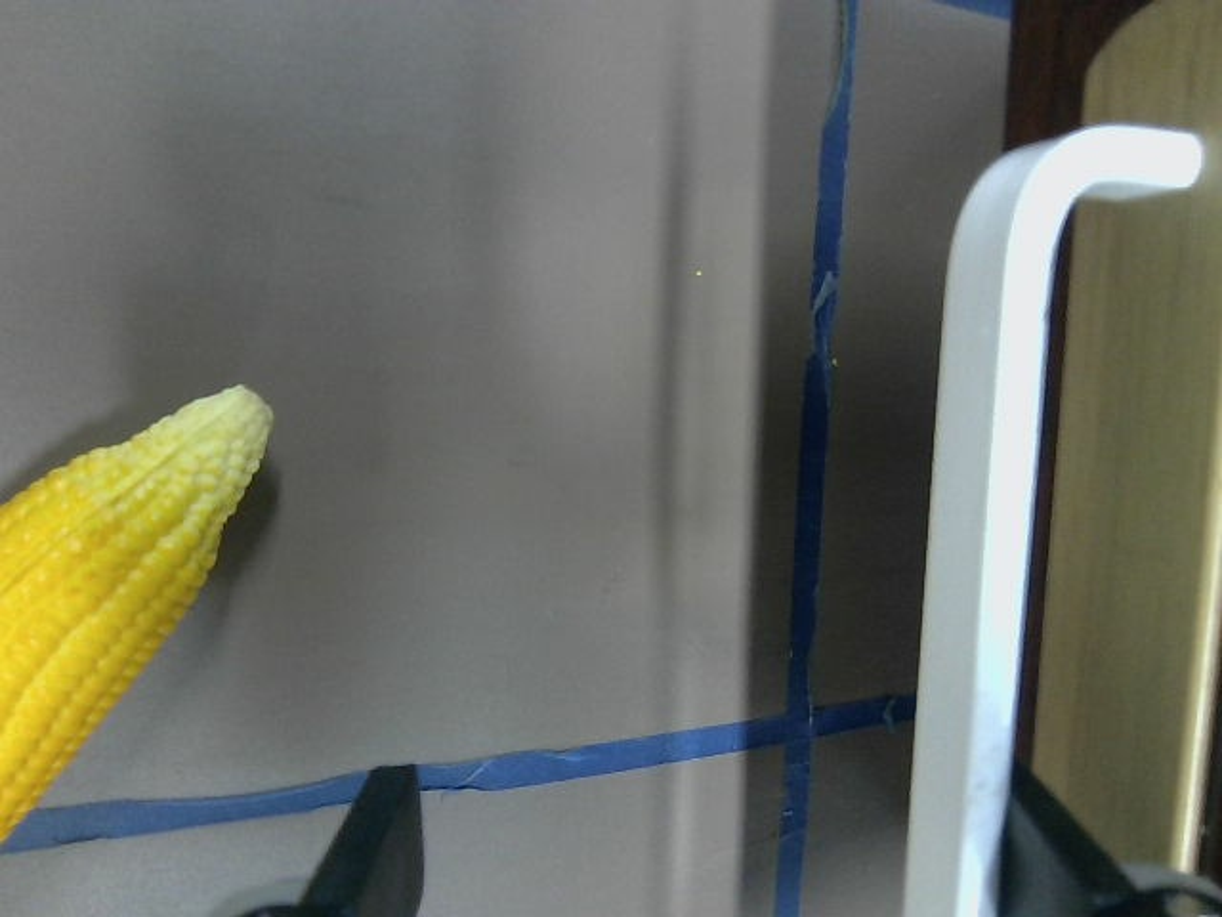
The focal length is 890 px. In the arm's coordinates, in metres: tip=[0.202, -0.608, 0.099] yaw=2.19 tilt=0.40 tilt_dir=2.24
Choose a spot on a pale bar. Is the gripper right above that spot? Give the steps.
Pale bar: at (972, 480)
Spot straight below the gripper: (521, 631)
Offset right in the picture: about 0.023 m
Offset up in the picture: about 0.058 m
Picture right, in the arm's axes = (cos(yaw), sin(yaw)) = (cos(2.19), sin(2.19)) = (-0.580, 0.814)
Picture up, in the arm's axes = (-sin(yaw), cos(yaw)) = (-0.814, -0.580)
Move = offset right * picture right + offset up * picture up = 0.023 * (-0.580, 0.814) + 0.058 * (-0.814, -0.580) = (-0.061, -0.015) m
Goal = tip + move = (0.202, -0.608) + (-0.061, -0.015) = (0.141, -0.623) m
Length of the move = sqrt((-0.061)^2 + (-0.015)^2) = 0.063 m
Lined up (within 0.02 m)? 0.063 >= 0.02, so no
